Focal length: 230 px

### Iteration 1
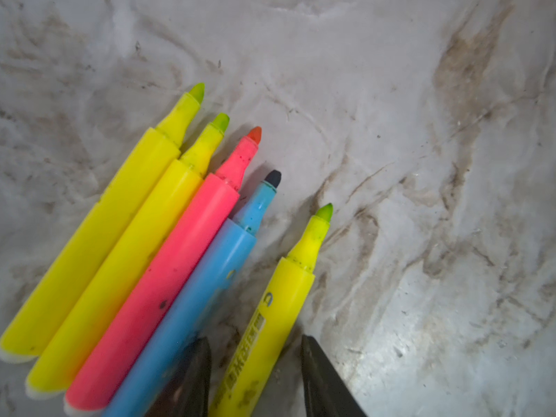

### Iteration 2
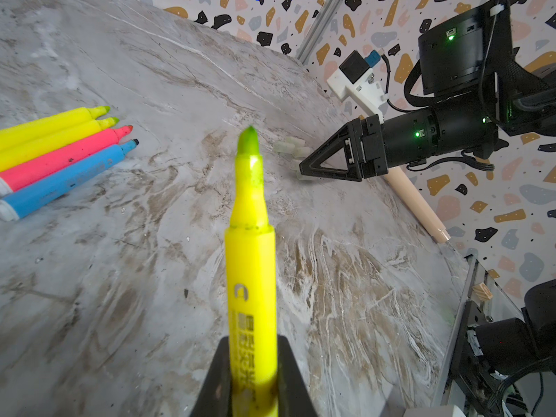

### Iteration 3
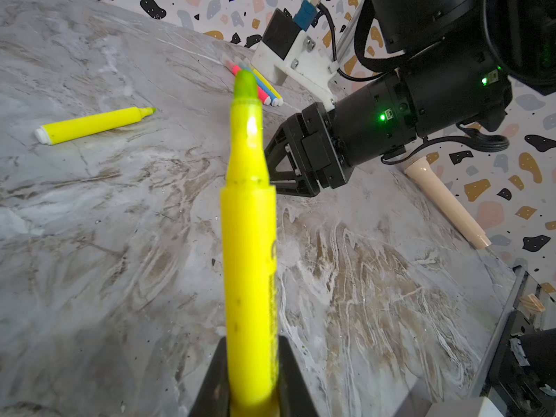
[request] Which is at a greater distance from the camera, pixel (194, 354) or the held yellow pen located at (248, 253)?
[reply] pixel (194, 354)
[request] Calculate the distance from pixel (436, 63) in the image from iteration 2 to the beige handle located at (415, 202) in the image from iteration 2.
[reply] ~33.3 cm
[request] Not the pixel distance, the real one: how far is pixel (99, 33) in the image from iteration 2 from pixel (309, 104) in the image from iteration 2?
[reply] ~42.6 cm
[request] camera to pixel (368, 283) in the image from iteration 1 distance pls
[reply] ~10.3 cm
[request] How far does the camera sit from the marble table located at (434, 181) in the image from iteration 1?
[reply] ~11.0 cm
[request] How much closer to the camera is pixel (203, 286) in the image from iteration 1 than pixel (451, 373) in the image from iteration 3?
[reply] 19.1 cm
